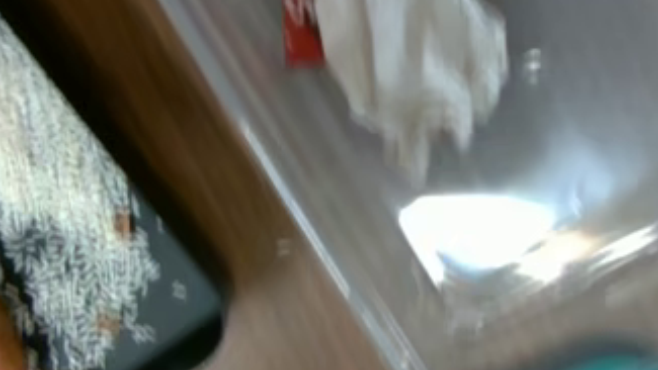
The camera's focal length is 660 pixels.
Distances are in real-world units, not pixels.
Can you measure point [353, 172] to point [521, 239]? No need to be exact. Tell me briefly. approx 8 cm
Check whether the distance from the camera to point [248, 142] exceeds 60 cm. no
Straight-line distance, point [126, 241] to point [598, 282]? No need to be exact. Tell me briefly. Roughly 21 cm.
